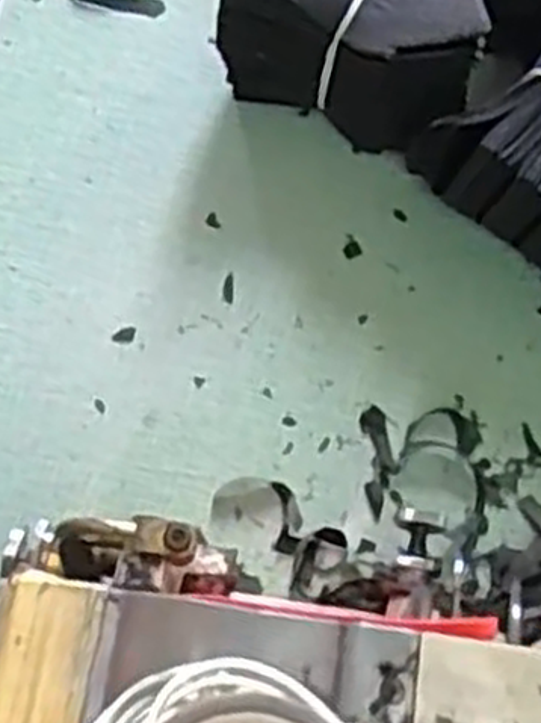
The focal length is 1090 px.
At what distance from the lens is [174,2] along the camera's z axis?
641mm

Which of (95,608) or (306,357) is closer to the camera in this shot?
(95,608)

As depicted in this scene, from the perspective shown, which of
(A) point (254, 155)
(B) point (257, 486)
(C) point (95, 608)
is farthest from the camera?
(A) point (254, 155)

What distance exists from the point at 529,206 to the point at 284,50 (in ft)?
0.499

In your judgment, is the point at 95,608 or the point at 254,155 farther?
the point at 254,155

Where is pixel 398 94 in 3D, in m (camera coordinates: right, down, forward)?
(0.068, -0.142, 0.577)

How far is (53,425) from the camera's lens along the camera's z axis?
564 mm

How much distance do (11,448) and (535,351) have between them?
0.278 metres

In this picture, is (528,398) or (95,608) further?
(528,398)

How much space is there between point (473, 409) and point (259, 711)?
0.383 m

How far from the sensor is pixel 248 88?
609mm

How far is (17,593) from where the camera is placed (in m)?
0.409

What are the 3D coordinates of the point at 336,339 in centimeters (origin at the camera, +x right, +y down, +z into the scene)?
(3.5, -1.2, 58.2)

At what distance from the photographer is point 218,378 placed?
574mm

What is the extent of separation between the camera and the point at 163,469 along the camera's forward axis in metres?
0.559

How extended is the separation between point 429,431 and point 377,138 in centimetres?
17.0

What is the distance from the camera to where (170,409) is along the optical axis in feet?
1.860

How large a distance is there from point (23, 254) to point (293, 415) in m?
0.170

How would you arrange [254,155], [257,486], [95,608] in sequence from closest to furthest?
[95,608], [257,486], [254,155]

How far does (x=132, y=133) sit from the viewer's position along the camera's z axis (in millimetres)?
616

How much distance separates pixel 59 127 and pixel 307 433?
22.4 centimetres

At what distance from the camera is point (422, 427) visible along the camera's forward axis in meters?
0.564

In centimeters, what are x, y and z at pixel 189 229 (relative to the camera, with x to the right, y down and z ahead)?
(-4.4, -7.3, 59.8)
